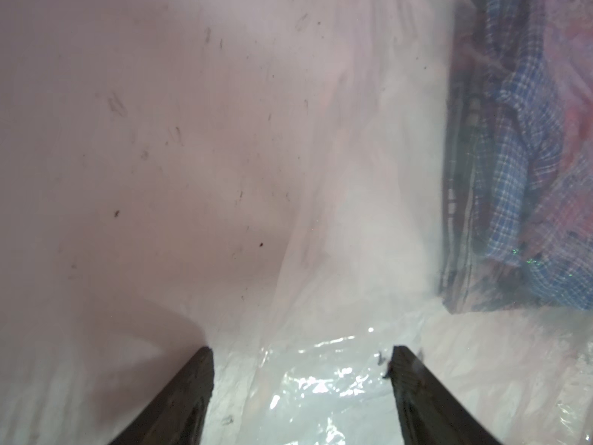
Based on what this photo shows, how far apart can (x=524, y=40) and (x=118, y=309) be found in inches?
8.70

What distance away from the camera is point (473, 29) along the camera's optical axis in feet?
0.52

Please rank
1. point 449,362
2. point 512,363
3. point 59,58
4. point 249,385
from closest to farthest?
point 59,58 < point 249,385 < point 449,362 < point 512,363

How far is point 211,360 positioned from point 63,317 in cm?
4.6

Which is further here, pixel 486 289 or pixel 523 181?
pixel 486 289

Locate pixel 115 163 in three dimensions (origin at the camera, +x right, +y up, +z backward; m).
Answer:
(-0.056, 0.017, -0.079)

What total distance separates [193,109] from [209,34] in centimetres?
2.6

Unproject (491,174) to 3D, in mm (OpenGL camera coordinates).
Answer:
(115, 26, -147)

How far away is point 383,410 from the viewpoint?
0.496 ft

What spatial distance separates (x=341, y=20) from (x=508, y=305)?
243 millimetres

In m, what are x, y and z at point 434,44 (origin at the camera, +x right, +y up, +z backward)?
(0.079, 0.096, -0.143)

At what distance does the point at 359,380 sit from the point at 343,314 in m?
0.04

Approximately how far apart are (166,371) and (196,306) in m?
0.02

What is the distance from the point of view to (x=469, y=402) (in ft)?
0.65

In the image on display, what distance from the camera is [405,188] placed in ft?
0.47

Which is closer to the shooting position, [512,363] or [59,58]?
[59,58]

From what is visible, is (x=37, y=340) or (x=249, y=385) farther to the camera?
(x=249, y=385)

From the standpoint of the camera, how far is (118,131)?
0.258 feet

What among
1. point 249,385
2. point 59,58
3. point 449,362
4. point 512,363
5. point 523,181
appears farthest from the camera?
point 512,363

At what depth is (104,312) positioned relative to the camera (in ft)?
0.27

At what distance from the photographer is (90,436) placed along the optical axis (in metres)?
0.08

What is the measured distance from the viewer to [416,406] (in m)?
0.08

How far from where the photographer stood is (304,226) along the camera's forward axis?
113mm
